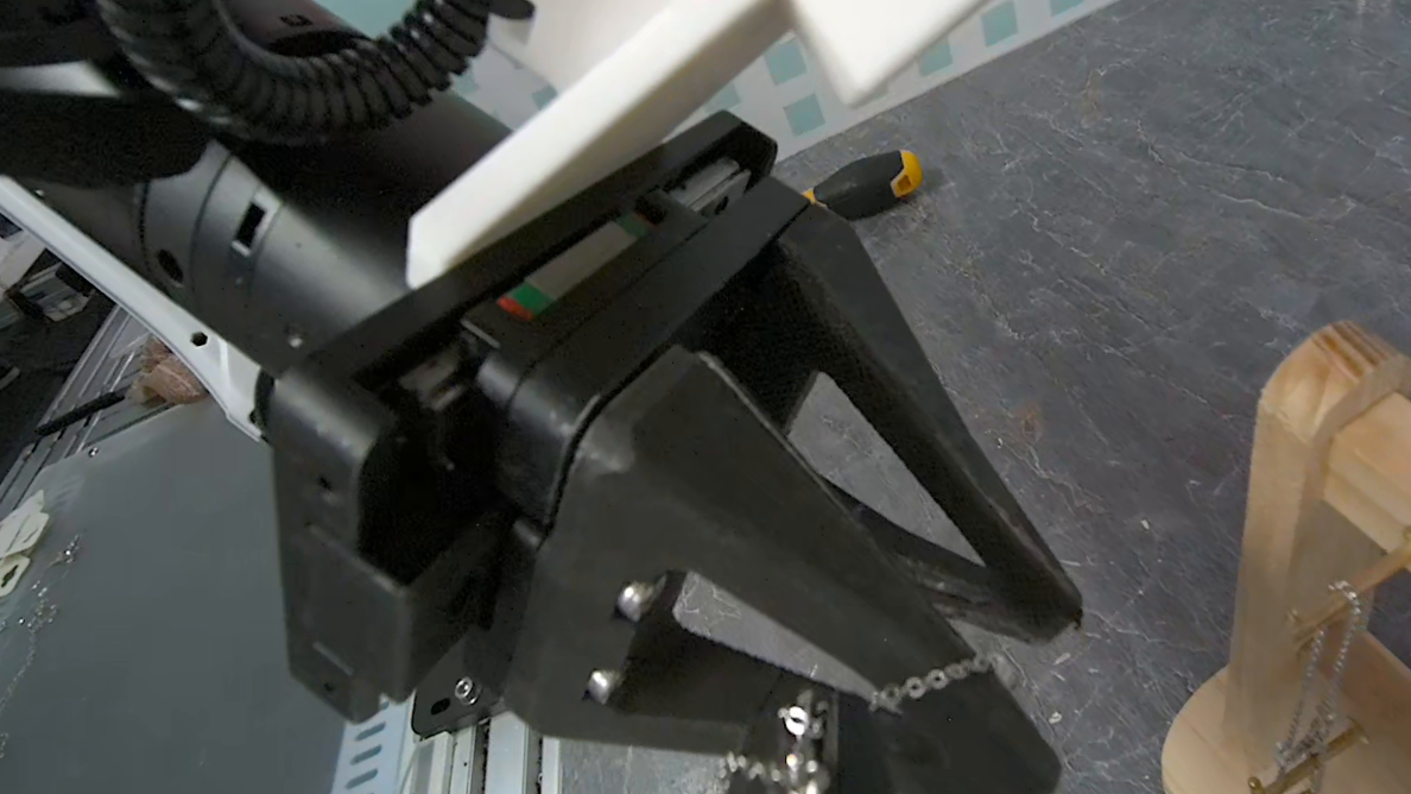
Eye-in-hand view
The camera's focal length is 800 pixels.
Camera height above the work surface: 335 mm.
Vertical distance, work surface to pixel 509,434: 269 mm.
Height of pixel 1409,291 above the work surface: 0 mm.
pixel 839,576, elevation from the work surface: 237 mm.
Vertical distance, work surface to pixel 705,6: 302 mm.
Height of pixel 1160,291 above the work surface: 0 mm.
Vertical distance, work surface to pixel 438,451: 270 mm.
